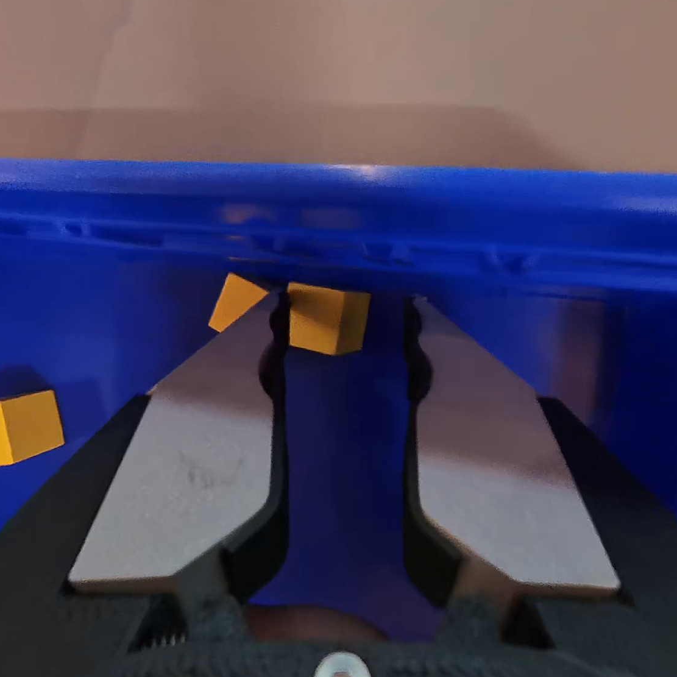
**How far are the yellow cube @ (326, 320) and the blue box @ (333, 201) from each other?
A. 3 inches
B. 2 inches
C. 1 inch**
A

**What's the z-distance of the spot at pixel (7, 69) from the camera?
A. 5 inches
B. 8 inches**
B

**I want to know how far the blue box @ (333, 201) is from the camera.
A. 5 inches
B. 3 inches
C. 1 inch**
B

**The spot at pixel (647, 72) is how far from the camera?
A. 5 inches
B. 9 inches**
A

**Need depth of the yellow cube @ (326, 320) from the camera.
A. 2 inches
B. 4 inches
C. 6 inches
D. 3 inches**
C

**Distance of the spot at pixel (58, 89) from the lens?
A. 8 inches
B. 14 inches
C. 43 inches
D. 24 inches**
A

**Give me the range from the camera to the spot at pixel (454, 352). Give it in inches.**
4 inches

